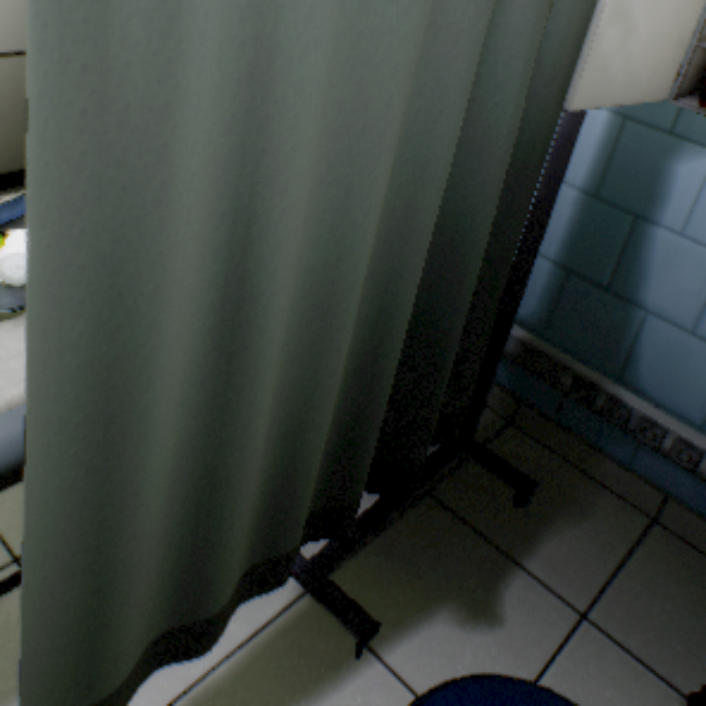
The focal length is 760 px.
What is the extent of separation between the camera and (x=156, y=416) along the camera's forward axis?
3.55 ft

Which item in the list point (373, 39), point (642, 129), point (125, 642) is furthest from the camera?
point (642, 129)

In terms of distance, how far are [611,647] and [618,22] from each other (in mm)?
1504

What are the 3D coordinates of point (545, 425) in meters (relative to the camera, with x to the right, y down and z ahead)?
(0.61, 0.21, 2.61)

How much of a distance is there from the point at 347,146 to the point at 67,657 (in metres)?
0.90

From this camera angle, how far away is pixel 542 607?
7.07ft

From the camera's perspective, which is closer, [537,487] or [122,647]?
[122,647]

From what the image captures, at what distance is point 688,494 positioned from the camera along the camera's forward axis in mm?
2398

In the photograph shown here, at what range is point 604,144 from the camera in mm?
2128

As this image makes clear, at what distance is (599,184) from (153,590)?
158 centimetres

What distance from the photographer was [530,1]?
4.32 feet

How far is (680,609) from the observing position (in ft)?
7.37

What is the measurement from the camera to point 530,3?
1321mm

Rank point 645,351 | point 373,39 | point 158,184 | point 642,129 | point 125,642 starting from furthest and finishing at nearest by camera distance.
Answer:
point 645,351
point 642,129
point 125,642
point 373,39
point 158,184

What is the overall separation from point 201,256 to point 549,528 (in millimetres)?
1664

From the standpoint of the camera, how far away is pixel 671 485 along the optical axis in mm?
2421

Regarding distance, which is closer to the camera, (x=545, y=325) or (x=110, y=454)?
(x=110, y=454)

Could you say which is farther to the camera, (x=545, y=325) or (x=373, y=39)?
(x=545, y=325)

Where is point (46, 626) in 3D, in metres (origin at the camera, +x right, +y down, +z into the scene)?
(-0.45, 0.38, 1.18)

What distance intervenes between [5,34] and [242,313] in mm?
2371

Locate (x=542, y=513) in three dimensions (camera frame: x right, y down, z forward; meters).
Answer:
(0.55, 0.44, 2.41)

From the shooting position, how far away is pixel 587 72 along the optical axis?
1.53m

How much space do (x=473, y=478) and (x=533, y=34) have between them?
57.1 inches
